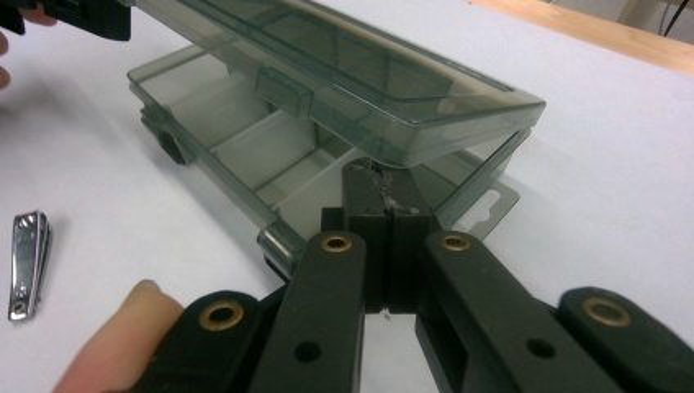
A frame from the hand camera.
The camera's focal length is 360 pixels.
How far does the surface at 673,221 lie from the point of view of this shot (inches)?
Around 7.3 in.
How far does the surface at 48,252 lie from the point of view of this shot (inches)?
Around 7.3 in.
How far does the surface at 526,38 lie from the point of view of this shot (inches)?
Around 12.0 in.
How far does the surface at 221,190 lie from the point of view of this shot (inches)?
Around 7.9 in.
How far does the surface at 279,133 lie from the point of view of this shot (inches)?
Around 7.6 in.
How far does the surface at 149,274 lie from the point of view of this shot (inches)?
Around 6.9 in.
